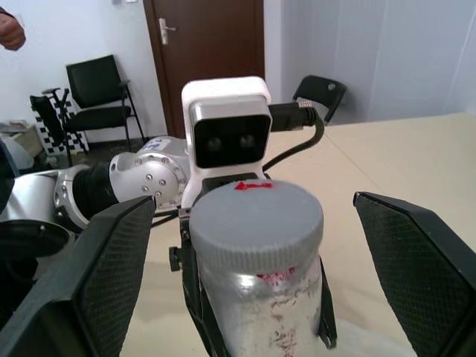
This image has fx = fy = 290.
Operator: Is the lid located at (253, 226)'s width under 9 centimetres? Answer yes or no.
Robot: yes
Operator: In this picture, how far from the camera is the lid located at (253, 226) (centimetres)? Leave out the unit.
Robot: 9
